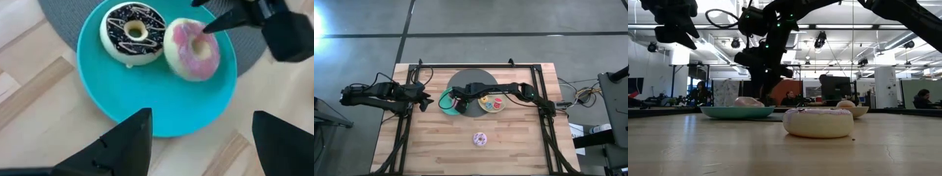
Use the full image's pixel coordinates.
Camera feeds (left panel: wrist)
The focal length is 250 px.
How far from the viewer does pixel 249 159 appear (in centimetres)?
30.7

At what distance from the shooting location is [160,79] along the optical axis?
30.7 centimetres

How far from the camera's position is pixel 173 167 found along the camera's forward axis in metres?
0.281

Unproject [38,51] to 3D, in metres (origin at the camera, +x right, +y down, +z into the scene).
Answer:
(-0.130, -0.041, 0.286)

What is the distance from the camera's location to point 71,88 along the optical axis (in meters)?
0.282

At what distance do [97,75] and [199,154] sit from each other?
14.9 centimetres

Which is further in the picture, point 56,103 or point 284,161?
point 56,103

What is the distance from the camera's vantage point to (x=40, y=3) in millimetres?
306

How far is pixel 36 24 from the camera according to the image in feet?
0.972

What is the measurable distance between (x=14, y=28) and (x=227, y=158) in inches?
11.39

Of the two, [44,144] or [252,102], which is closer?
[44,144]

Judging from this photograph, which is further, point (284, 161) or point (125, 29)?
point (125, 29)

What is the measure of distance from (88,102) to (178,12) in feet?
0.557

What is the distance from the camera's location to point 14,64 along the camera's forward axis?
274 mm

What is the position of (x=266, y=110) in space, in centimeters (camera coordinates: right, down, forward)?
(15.7, 3.2, 33.9)

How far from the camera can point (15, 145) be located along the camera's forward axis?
0.818 feet

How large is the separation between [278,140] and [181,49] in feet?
0.685
